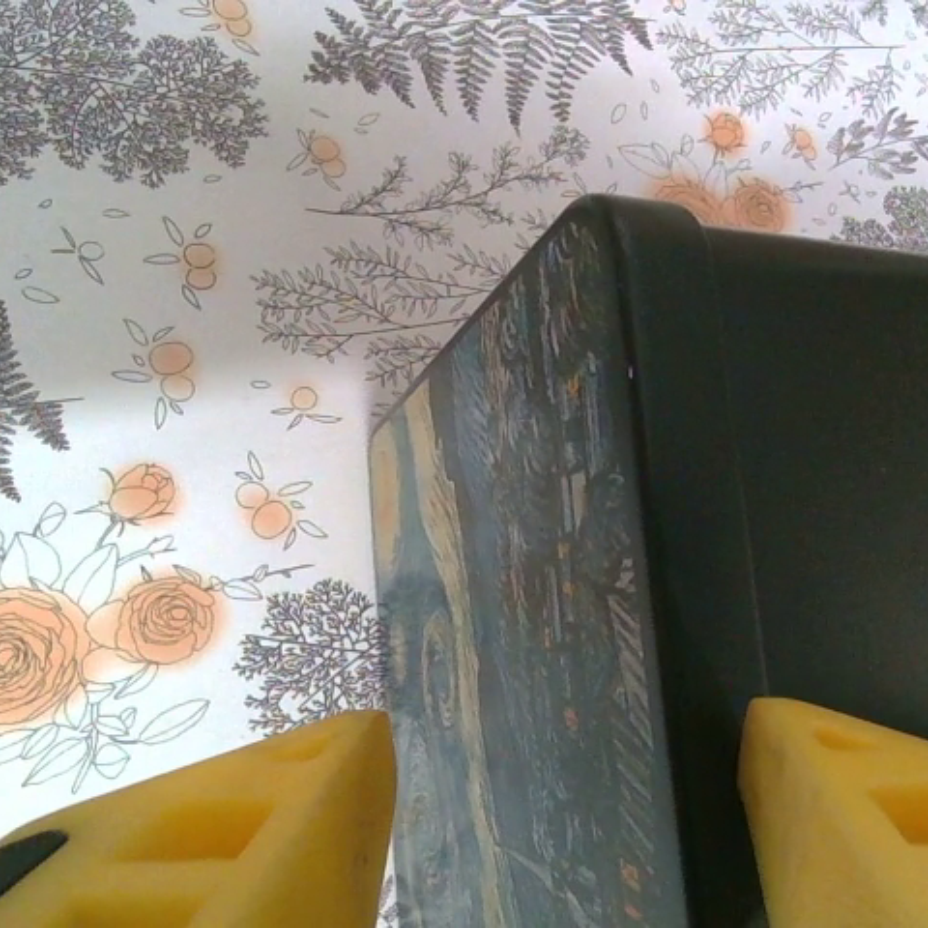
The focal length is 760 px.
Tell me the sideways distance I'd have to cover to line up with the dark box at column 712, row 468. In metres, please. right: 0.019
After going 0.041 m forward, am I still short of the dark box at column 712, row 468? no
